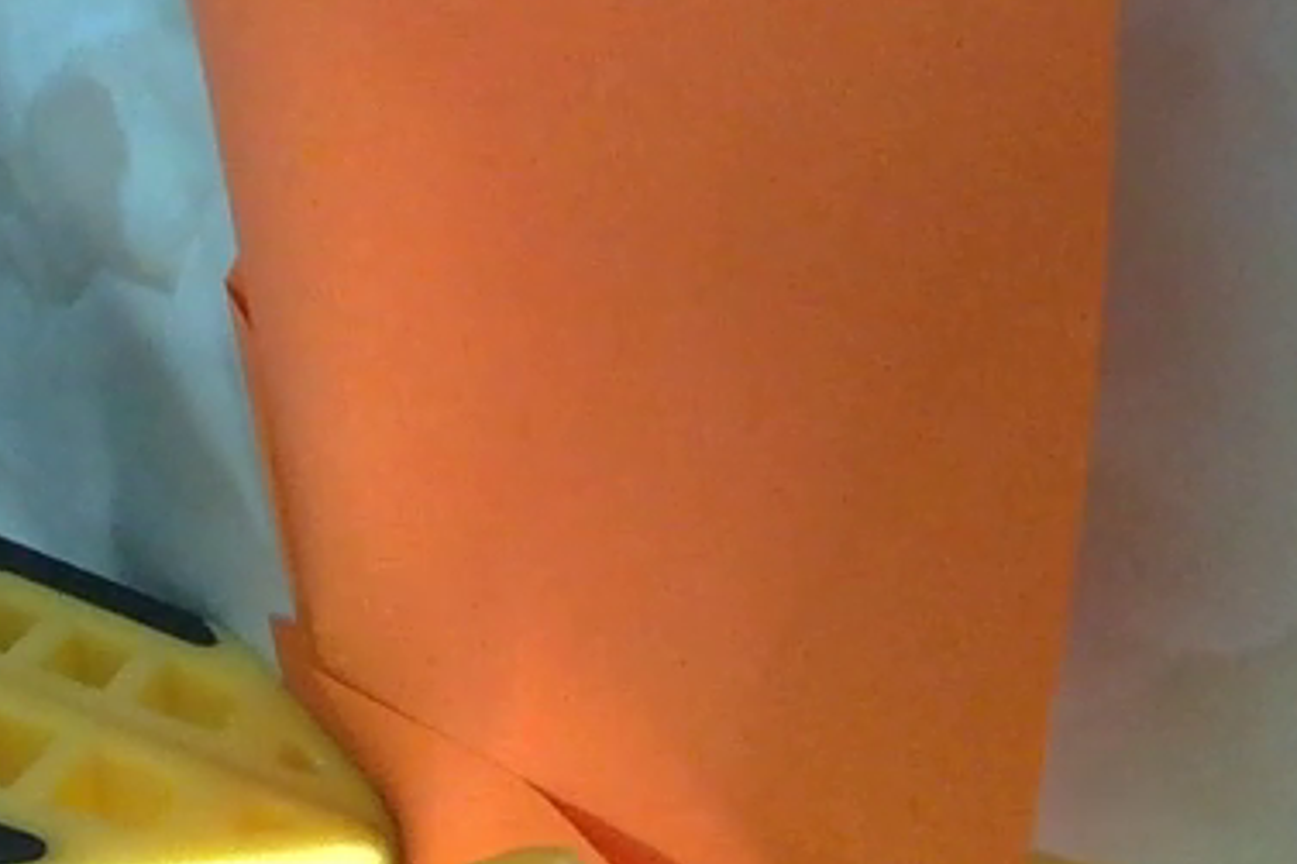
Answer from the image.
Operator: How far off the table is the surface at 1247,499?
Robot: Approx. 0.0 centimeters
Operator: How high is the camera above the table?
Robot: Approx. 7.9 centimeters
